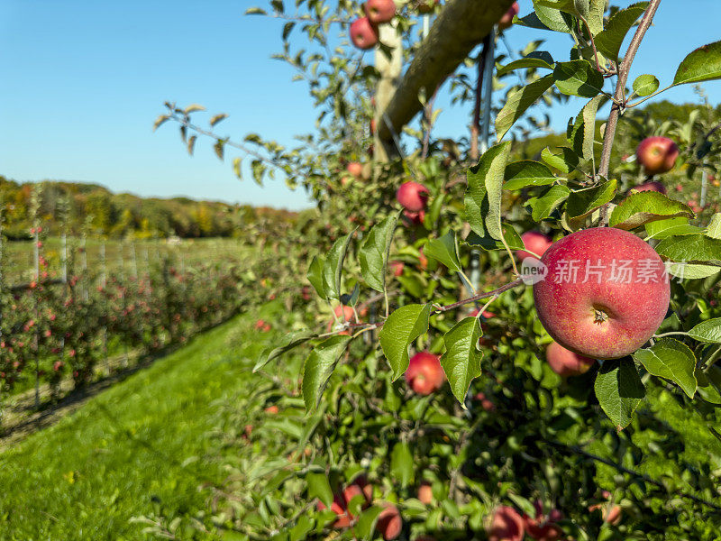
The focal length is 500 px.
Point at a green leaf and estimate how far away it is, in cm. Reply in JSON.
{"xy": [487, 191], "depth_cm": 32.1}
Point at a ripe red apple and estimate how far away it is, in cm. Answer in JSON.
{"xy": [602, 292], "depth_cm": 30.2}
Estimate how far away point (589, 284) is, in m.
0.30
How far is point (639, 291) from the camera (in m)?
0.30
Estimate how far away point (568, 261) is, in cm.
30.0
